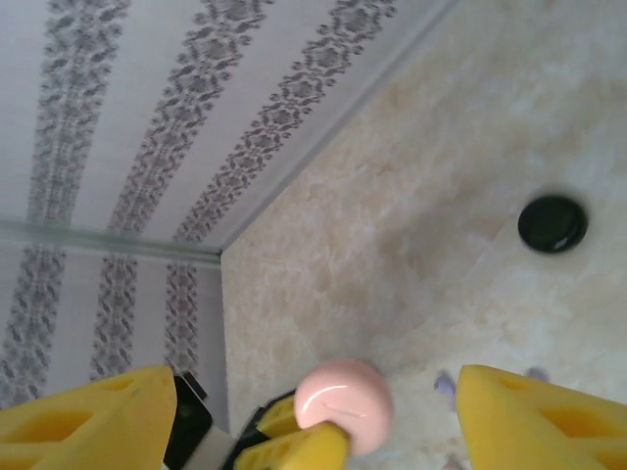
1. How do pixel 499,105 and pixel 64,385 compare, which is closer to the camera?
Pixel 499,105.
2. What's the z-distance of pixel 228,416 from the camera?
740mm.
3. Which is closest to the camera between pixel 505,191 and pixel 40,449?
Pixel 40,449.
